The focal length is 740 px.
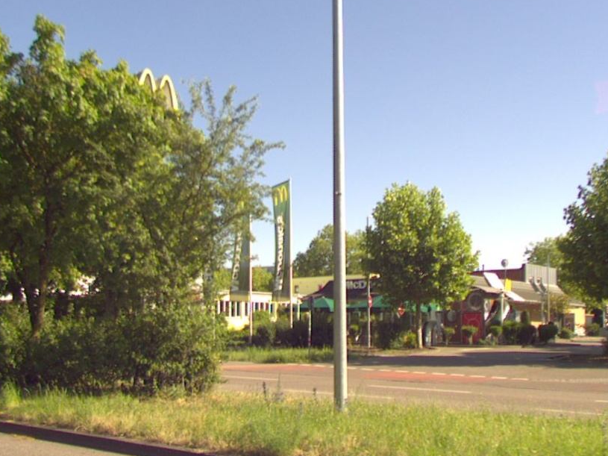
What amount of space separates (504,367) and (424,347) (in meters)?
10.2

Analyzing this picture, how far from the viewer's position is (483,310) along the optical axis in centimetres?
4378

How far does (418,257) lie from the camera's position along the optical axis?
117ft

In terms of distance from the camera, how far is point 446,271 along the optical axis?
35.6 meters

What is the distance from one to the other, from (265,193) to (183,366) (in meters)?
2.79

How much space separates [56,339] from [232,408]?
497cm

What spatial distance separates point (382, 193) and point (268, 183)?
26.2 meters

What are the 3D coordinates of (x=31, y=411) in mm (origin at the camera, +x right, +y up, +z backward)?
(-3579, -2336, -9396)

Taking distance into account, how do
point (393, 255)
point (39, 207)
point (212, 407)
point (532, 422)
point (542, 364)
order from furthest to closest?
point (393, 255)
point (542, 364)
point (39, 207)
point (212, 407)
point (532, 422)

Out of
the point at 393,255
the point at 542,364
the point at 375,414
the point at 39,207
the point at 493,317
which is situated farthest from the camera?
the point at 493,317

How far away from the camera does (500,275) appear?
70.3 metres

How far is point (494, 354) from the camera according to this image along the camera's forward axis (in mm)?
33029

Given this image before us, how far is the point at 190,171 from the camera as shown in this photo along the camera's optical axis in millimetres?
12816

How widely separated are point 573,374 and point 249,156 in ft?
54.3

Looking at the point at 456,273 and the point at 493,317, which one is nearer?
the point at 456,273

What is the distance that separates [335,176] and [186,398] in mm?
3828

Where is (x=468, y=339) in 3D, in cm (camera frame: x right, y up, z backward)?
(931, -619, -4278)

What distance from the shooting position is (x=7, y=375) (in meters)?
12.5

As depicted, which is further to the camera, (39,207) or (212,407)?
(39,207)

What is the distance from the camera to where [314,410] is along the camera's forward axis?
357 inches

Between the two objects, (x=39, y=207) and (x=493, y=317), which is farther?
(x=493, y=317)

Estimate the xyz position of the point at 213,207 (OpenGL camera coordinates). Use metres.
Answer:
(-1.51, 0.34, -12.41)

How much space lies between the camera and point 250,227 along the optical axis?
11.7 m
